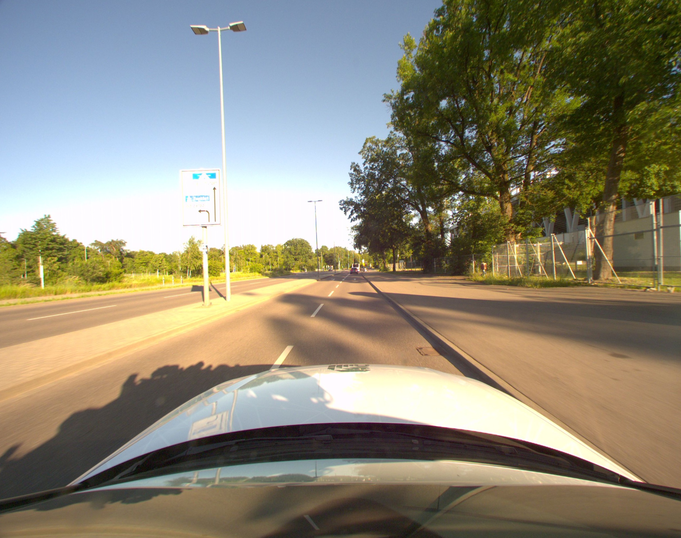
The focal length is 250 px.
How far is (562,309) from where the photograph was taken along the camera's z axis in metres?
6.81

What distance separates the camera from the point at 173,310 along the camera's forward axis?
903 centimetres

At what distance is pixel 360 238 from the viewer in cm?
4793

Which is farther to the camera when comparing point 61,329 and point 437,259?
point 437,259

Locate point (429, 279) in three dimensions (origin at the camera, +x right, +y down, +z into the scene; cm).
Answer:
(723, 104, 2197)

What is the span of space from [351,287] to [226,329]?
13410 millimetres

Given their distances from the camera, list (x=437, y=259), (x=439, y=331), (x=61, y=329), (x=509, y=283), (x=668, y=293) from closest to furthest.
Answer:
(x=439, y=331)
(x=61, y=329)
(x=668, y=293)
(x=509, y=283)
(x=437, y=259)

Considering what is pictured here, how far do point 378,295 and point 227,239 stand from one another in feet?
26.2

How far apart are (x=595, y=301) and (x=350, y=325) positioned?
293 inches

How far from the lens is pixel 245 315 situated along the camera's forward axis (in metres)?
8.48

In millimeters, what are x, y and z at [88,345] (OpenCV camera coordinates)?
(-4838, 1452, 4797)

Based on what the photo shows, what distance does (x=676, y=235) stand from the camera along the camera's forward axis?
584 inches

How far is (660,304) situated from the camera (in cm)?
665

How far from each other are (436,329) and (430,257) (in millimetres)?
30721

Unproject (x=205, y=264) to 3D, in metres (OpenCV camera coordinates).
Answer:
(-21.67, -0.53, 39.53)

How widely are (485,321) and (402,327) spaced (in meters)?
1.97

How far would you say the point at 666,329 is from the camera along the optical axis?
15.2 ft

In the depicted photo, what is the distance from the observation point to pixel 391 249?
53.1 metres

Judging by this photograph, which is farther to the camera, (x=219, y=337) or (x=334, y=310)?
(x=334, y=310)

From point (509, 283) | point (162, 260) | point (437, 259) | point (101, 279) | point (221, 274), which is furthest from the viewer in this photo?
point (162, 260)

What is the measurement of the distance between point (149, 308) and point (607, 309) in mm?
15247

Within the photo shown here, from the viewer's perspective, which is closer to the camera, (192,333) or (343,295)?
(192,333)

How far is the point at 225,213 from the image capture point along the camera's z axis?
37.9 ft
